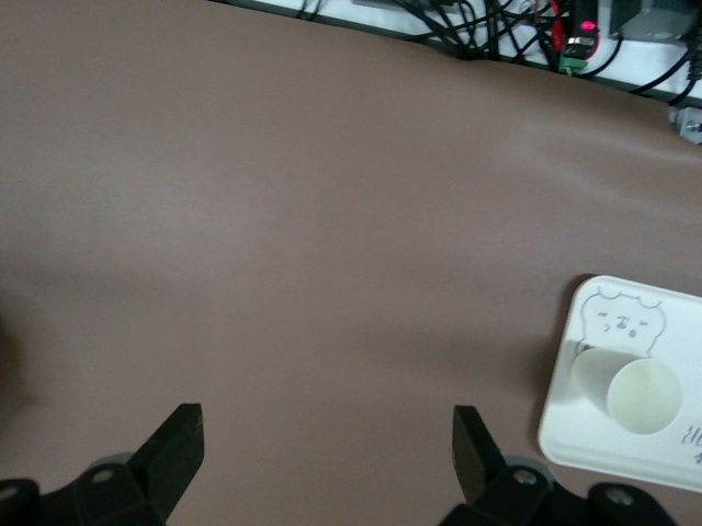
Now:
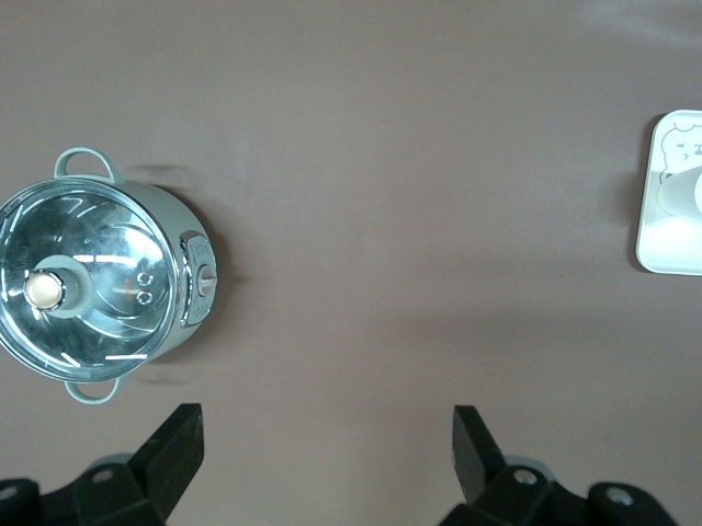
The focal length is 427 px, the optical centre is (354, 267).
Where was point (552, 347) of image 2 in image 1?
out of view
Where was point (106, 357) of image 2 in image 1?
out of view
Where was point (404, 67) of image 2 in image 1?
[286, 165]
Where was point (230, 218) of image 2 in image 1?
[31, 318]
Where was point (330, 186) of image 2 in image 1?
[171, 298]
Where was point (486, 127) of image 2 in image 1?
[378, 256]
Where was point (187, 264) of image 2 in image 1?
out of view
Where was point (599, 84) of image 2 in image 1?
[519, 227]
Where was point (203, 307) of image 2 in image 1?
out of view
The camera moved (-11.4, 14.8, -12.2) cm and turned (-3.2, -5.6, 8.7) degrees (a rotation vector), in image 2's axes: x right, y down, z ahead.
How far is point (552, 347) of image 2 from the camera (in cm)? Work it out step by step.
In image 1: out of view, so can't triangulate
Estimated depth ~ 61.4 cm
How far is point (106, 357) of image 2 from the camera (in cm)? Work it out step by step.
In image 1: out of view, so can't triangulate
Estimated depth ~ 52.7 cm
